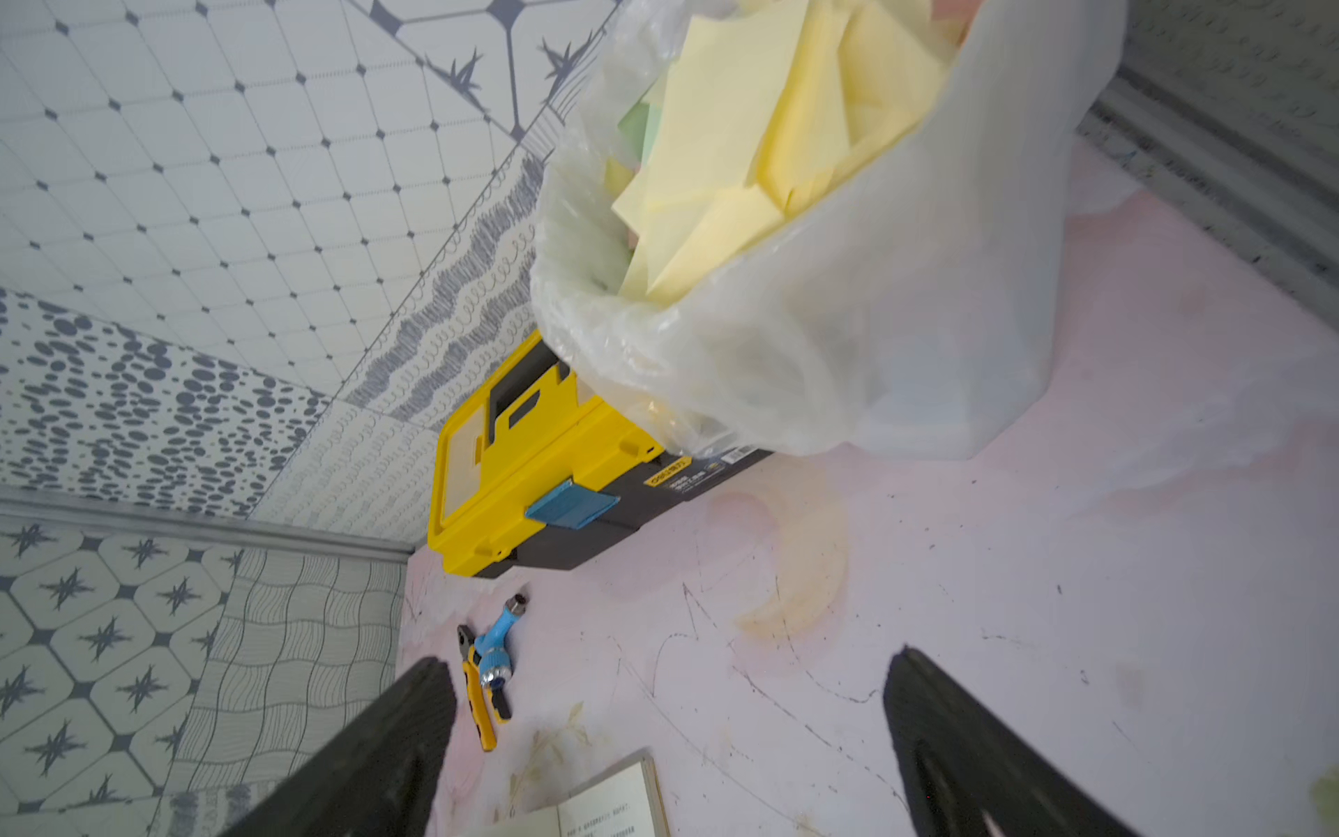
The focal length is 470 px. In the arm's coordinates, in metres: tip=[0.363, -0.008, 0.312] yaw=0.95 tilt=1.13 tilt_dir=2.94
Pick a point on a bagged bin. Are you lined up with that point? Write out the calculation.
Bagged bin: at (870, 340)
Spot straight below the gripper: (980, 691)
Offset right in the image ≈ 0.036 m (measured in the arm's xy plane; from this camera angle, the point appears left of the landing spot)
Offset up in the image ≈ 0.103 m
Image right, in the arm's axes = (cos(yaw), sin(yaw)) = (cos(0.95), sin(0.95)) = (0.582, 0.813)
Image up, in the arm's axes = (-sin(yaw), cos(yaw)) = (-0.813, 0.582)
Move = offset right * image right + offset up * image up = 0.036 * (0.582, 0.813) + 0.103 * (-0.813, 0.582) = (-0.063, 0.089) m
Goal = tip + move = (0.363, -0.008) + (-0.063, 0.089) = (0.300, 0.081) m
Distance to move = sqrt((-0.063)^2 + 0.089^2) = 0.109 m
Lined up (within 0.02 m)? 0.109 >= 0.02, so no
